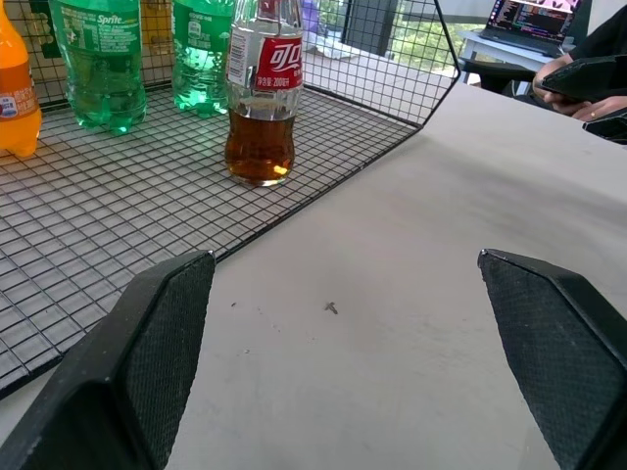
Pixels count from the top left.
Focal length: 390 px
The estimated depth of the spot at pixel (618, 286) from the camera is 26.5 cm.
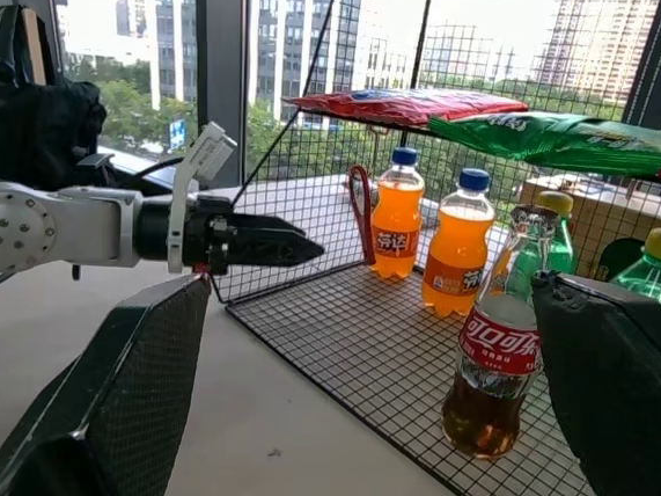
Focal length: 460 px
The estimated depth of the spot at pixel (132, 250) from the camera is 34.5 cm.
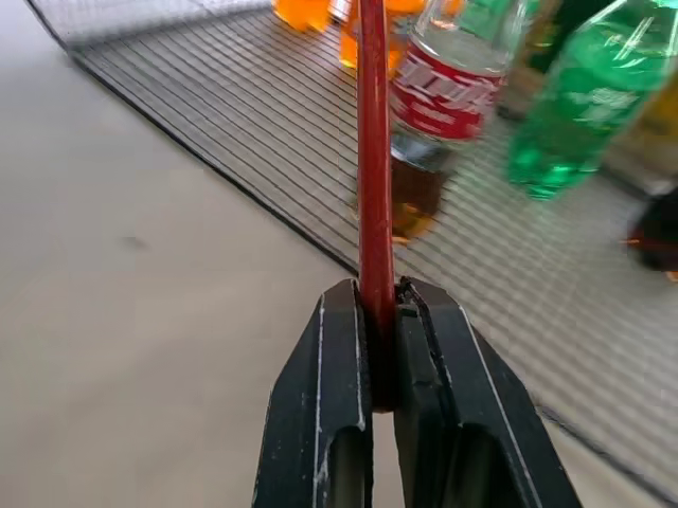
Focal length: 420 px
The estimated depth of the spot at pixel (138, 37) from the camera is 35.5 cm.
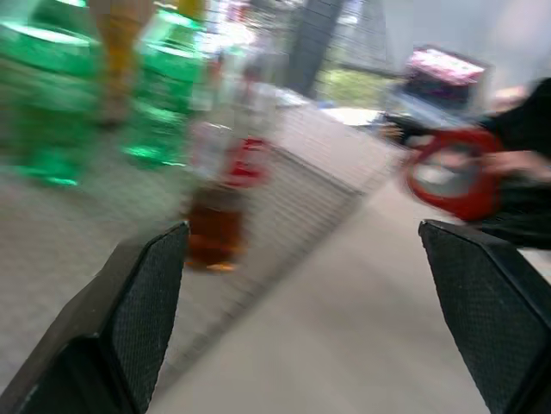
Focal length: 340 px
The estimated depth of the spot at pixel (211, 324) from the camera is 21.7 cm.
